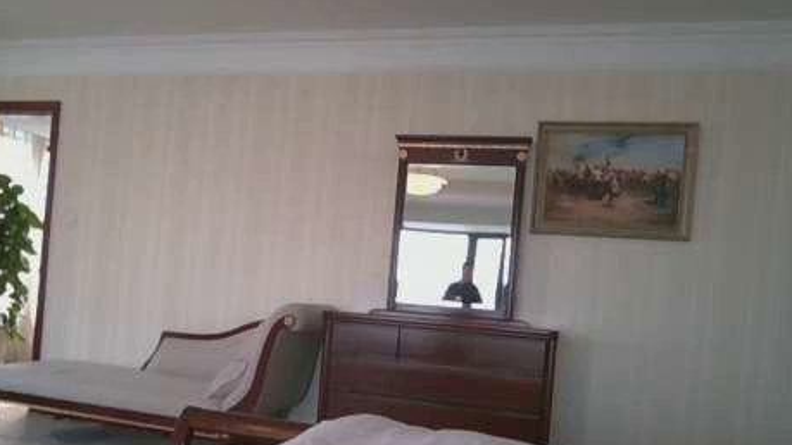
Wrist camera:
The breadth of the framed painting at (608, 180) is about seventy-six centimetres.
